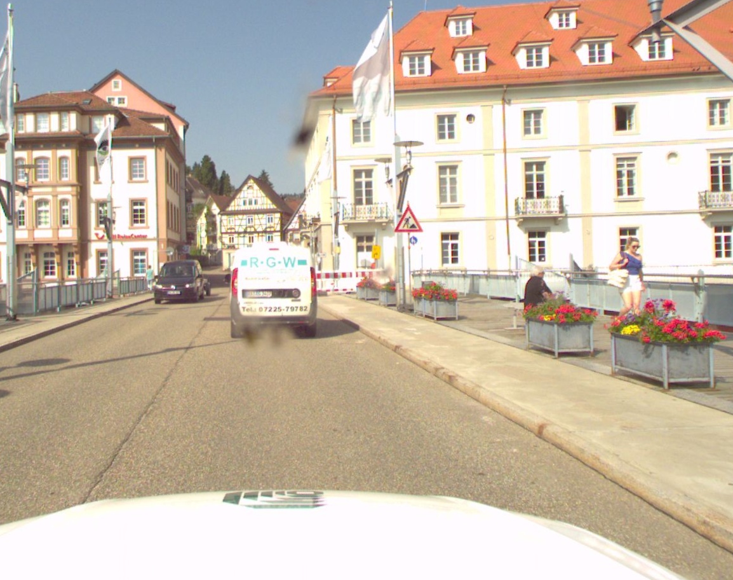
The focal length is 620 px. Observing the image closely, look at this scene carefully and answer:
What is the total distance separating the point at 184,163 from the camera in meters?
50.5

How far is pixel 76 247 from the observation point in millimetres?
39836

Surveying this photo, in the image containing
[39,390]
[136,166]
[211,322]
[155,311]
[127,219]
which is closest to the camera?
[39,390]

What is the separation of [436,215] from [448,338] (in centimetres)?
2330

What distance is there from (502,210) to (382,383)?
2764 cm

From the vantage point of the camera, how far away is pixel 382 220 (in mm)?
33248

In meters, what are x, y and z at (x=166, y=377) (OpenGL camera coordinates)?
(-2.70, -1.15, -7.95)

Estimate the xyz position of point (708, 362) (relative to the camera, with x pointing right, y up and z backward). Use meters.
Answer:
(4.15, -0.86, -8.58)

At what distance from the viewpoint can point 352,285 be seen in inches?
1112

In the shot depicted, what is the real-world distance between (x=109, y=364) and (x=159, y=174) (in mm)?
35190

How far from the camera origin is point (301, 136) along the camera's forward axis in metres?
43.0

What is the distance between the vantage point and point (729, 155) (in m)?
34.4

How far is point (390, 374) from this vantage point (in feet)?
27.3

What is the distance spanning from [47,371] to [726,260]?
3426 cm

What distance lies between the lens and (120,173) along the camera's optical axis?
1605 inches

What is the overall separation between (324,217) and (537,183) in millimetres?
11321

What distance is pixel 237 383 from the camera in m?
7.44

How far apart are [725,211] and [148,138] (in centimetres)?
3397

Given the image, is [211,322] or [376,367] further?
[211,322]

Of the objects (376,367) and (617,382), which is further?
(376,367)

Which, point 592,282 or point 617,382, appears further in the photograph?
point 592,282

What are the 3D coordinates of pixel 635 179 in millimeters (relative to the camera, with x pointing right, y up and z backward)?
(13585, 5757, -34646)

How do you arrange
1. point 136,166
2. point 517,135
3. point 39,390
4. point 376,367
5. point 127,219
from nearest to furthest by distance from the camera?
point 39,390, point 376,367, point 517,135, point 127,219, point 136,166
